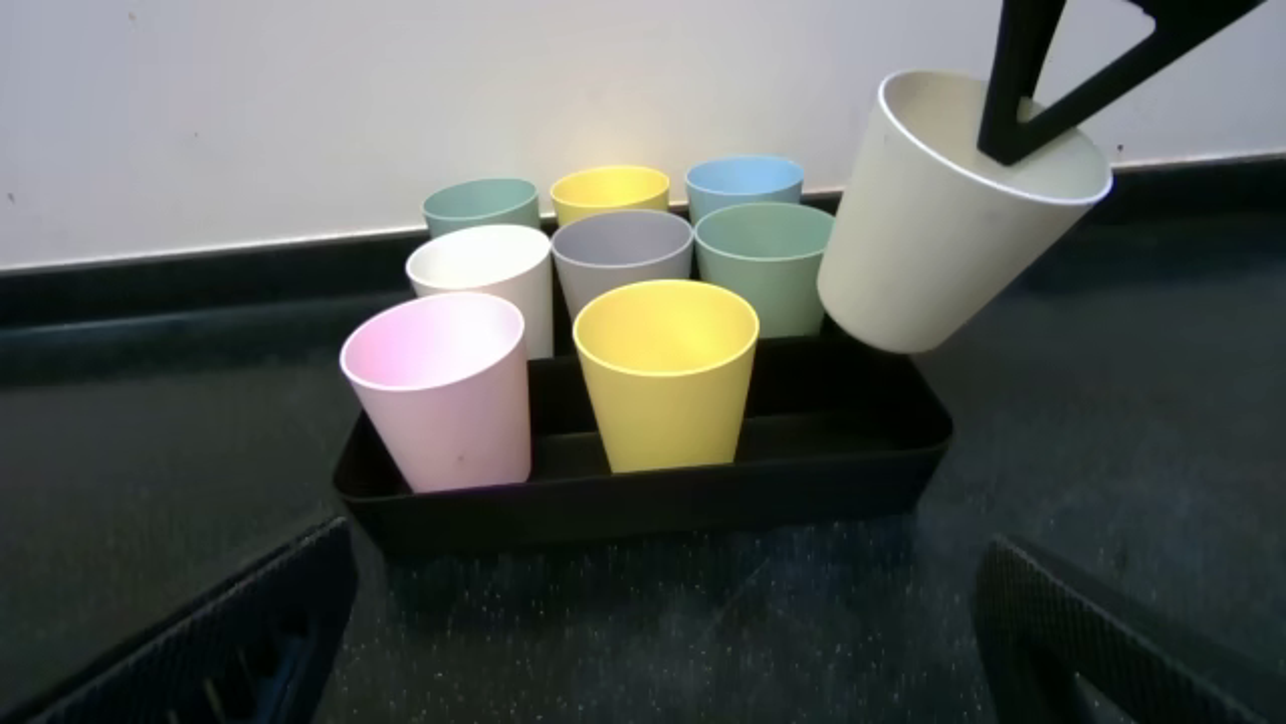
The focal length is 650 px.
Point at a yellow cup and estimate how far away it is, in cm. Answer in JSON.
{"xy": [668, 330], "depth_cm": 33.2}
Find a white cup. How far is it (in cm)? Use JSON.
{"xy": [949, 218], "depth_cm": 22.5}
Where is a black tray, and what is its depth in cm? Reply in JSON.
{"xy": [846, 431], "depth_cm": 36.1}
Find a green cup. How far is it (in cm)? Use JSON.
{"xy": [760, 240], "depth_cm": 41.1}
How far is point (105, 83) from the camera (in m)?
0.50
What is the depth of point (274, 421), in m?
0.41
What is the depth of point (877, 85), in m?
0.53
